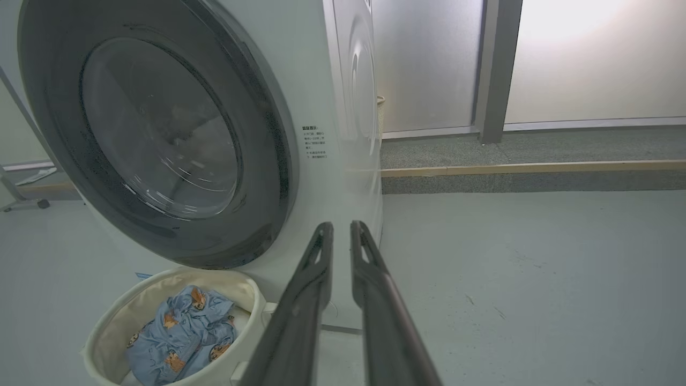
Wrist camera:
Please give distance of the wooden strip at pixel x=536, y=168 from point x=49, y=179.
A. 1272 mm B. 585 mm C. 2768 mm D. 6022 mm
C

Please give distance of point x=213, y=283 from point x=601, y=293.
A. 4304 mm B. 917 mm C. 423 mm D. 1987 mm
B

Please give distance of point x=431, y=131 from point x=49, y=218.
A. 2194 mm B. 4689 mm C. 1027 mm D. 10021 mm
A

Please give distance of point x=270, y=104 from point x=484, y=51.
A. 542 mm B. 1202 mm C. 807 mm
B

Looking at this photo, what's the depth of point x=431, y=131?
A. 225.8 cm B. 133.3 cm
B

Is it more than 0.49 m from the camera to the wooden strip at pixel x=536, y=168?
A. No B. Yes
B

